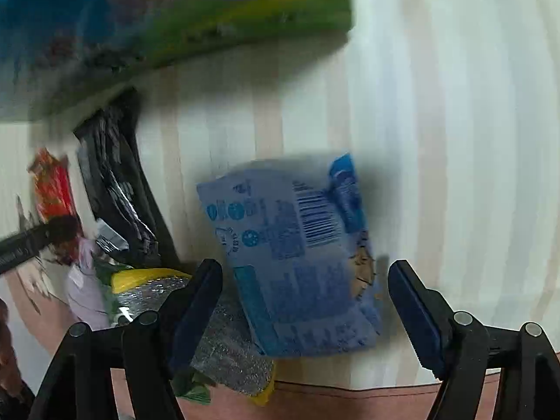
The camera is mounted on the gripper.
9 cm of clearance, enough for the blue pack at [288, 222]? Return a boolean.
true
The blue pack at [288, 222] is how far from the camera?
11.7 cm
